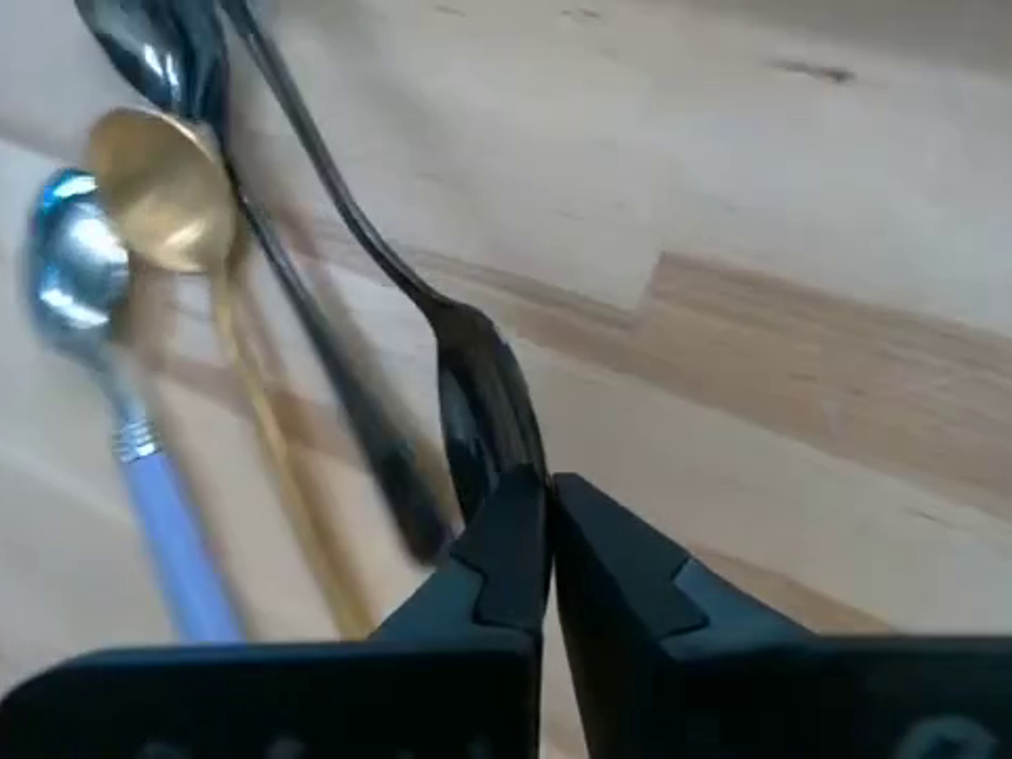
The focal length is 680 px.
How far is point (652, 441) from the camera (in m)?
0.138
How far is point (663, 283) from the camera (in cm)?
13.5
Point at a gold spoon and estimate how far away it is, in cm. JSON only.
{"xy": [167, 199], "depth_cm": 15.8}
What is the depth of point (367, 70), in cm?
15.1
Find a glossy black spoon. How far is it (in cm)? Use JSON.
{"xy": [471, 399], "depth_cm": 13.6}
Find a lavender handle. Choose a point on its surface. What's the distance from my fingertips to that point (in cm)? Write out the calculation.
Where the fingertips would meet: at (562, 494), depth: about 10.9 cm
Lavender handle: at (190, 578), depth: about 17.1 cm
Forward = object depth - fingertip depth = 17.1 - 10.9 = 6.2 cm
Right of the fingertips: about -8.7 cm
Down from the fingertips: about 3.2 cm
Distance = sqrt(forward^2 + right^2 + down^2) = sqrt(6.2^2 + (-8.7)^2 + 3.2^2) = 11.2 cm
